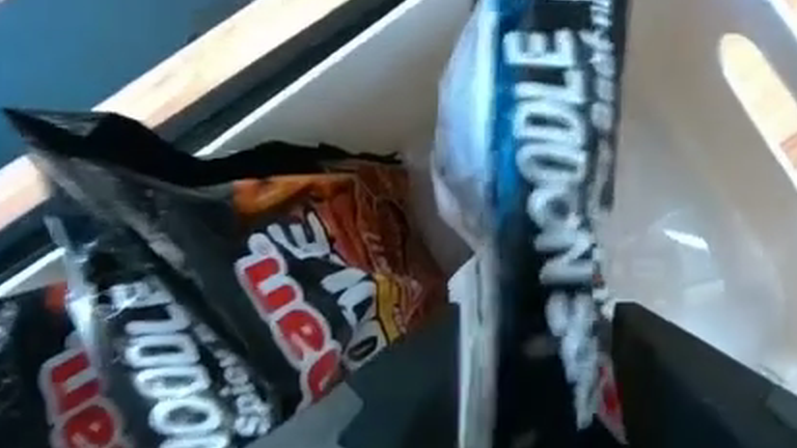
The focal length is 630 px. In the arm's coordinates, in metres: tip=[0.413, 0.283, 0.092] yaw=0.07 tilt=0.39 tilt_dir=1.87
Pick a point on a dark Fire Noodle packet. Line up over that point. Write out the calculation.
Dark Fire Noodle packet: at (531, 163)
Where the gripper would land: (546, 334)
Gap right in the picture ≈ -0.002 m
Gap up in the picture ≈ 0.027 m
Picture right, in the arm's axes = (cos(yaw), sin(yaw)) = (cos(0.07), sin(0.07)) = (0.998, 0.070)
Picture up, in the arm's axes = (-sin(yaw), cos(yaw)) = (-0.070, 0.998)
Move = gap right * picture right + gap up * picture up = -0.002 * (0.998, 0.070) + 0.027 * (-0.070, 0.998) = (-0.004, 0.027) m
Target = tip + move = (0.413, 0.283) + (-0.004, 0.027) = (0.409, 0.310) m
Length of the move = sqrt((-0.004)^2 + 0.027^2) = 0.027 m
Lined up to begin with (within 0.02 m)? 0.027 >= 0.02, so no
